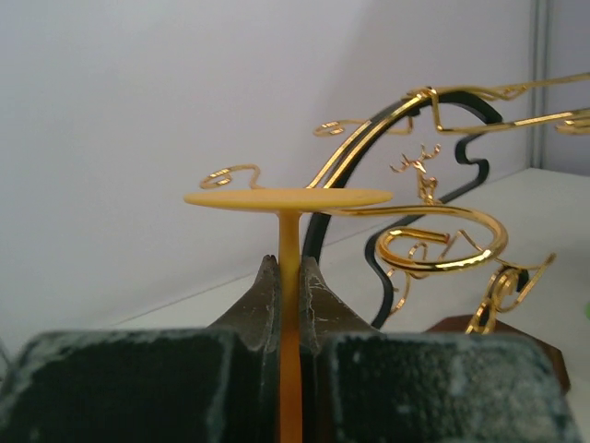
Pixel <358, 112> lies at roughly 69.2 centimeters from the camera.
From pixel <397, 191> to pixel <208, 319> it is 47.2 centimeters.
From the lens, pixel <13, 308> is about 57.2 centimeters away.
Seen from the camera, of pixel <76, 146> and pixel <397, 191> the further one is pixel <397, 191>.
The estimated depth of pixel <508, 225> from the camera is 63.8 centimeters.
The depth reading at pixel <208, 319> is 57.0 centimeters.
